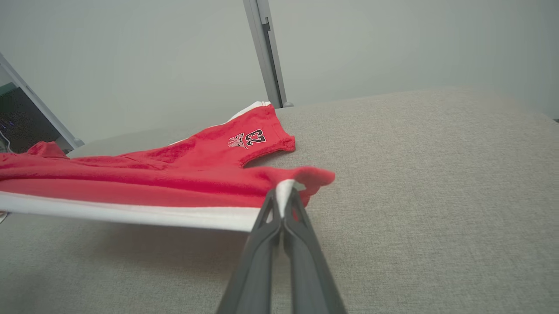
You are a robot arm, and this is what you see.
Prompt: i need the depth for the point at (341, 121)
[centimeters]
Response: 36.7 cm

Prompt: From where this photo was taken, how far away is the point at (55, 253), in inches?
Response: 10.9 in

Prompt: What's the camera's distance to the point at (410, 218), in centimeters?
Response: 21.2 cm

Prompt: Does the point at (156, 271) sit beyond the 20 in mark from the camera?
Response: no

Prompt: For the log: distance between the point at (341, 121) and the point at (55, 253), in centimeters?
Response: 46.0 cm

